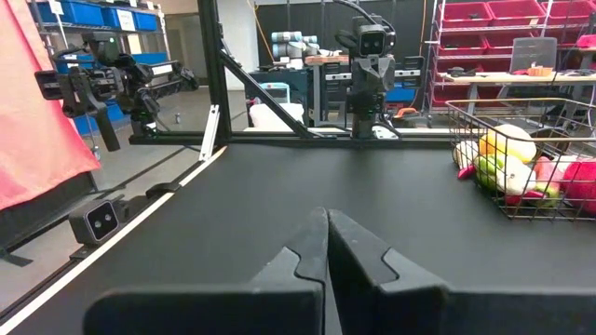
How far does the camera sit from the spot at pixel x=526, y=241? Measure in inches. 15.0
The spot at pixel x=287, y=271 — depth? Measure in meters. 0.064
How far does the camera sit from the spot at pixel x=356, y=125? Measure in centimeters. 74.8
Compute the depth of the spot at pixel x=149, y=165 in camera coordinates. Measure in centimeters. 330.8
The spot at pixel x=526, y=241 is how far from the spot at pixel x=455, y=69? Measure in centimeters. 395.2
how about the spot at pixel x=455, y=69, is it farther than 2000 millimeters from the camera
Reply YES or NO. YES
